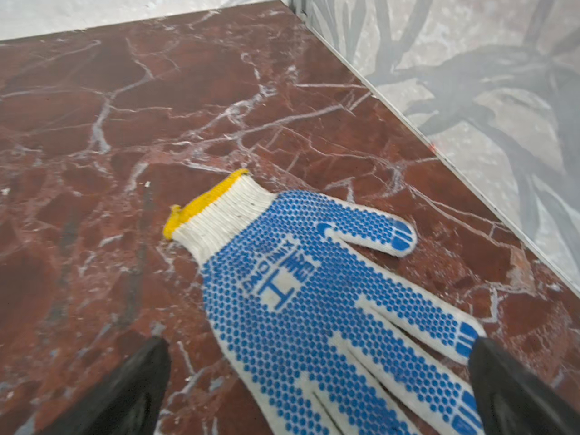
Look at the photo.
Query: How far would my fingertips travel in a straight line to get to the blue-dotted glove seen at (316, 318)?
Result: My estimate: 10.2 centimetres.
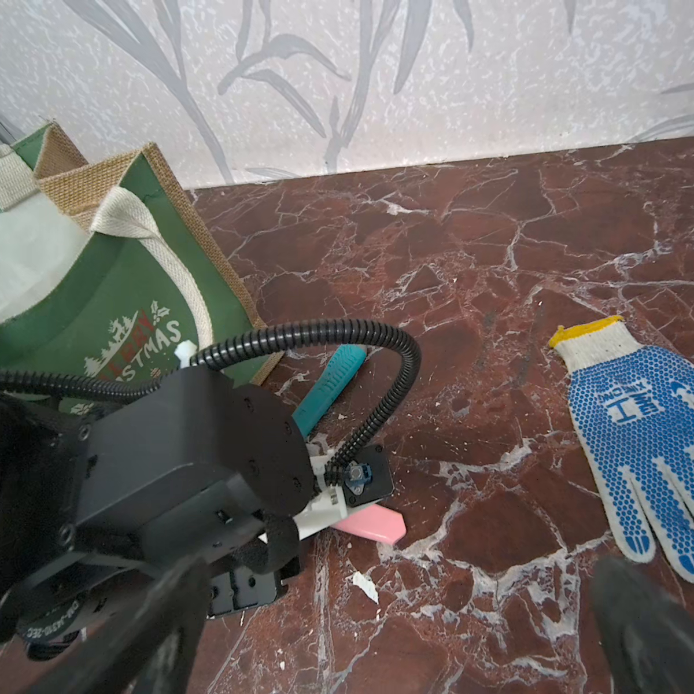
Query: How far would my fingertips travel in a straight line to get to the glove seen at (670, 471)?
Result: My estimate: 31.4 centimetres.
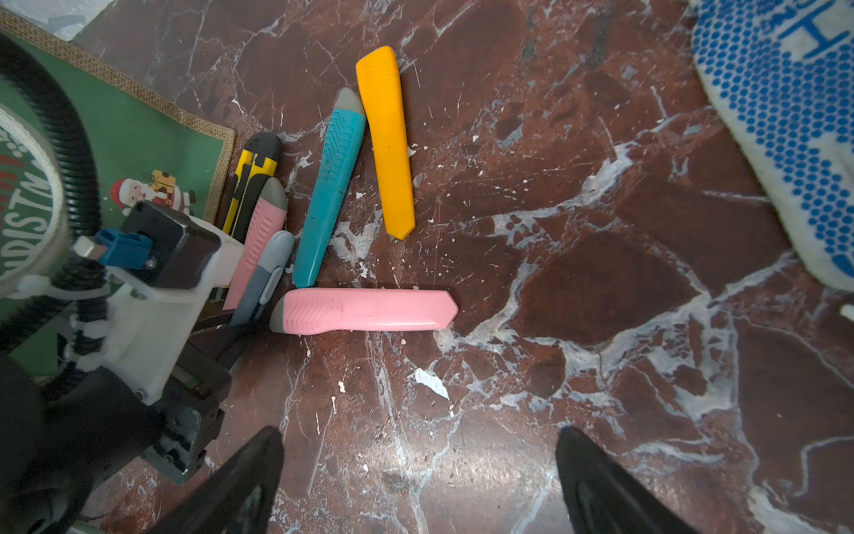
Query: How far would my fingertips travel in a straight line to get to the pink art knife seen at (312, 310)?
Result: My estimate: 16.2 centimetres.
